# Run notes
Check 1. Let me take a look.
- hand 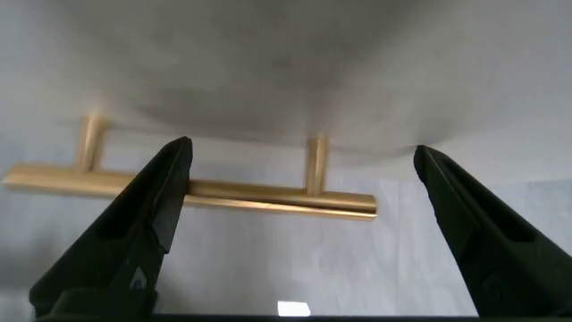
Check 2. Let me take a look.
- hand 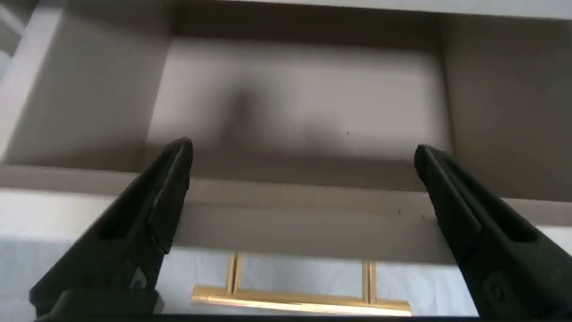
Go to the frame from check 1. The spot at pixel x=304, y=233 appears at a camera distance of 54.2cm.
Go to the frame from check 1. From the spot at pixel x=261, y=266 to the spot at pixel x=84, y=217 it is 32.3cm.
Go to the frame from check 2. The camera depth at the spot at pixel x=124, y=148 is 25.1cm.
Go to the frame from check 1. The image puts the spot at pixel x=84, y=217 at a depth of 50.9cm.
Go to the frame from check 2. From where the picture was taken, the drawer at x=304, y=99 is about 30.3cm away.
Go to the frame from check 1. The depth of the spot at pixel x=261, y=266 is 52.6cm.
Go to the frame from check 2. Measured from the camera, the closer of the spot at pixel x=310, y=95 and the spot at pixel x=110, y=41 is the spot at pixel x=110, y=41.
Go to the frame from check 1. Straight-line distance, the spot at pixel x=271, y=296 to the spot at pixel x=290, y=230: 11.9cm.
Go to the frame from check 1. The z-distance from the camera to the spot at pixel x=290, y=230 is 54.0cm.
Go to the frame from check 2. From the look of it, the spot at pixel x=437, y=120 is 29.8cm from the camera.
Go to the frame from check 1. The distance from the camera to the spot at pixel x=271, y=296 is 52.0cm.
